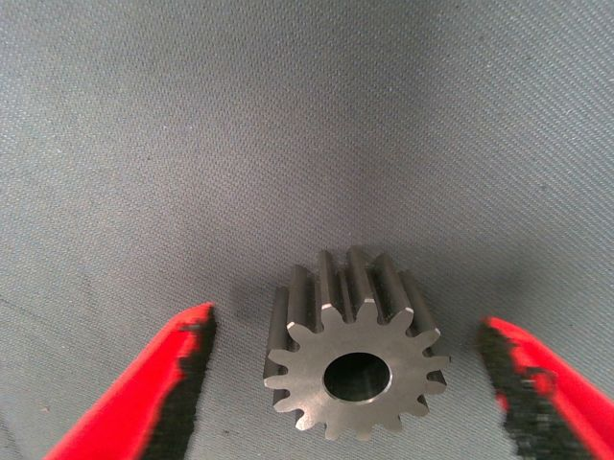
Prompt: Depth check: which is nearer the camera, pixel (500, 100) or pixel (510, 301)?
Response: pixel (500, 100)

Prompt: Estimate depth: pixel (559, 216). (in millimeters)
Response: 97 mm

Prompt: Less than 190 mm between the lens and pixel (439, 270)? Return a boolean.
Response: true

Prompt: What is the distance between the camera and pixel (353, 147) (millimeters)?
Response: 88 mm

Prompt: what is distance of pixel (385, 374) to the camera
(in millimeters)
Response: 84 mm

Prompt: Estimate the camera's range to pixel (239, 272). (in millimeters)
Response: 101 mm

Prompt: Tell me how far it is between pixel (500, 100) and pixel (353, 147). (in millimeters)
Response: 35 mm

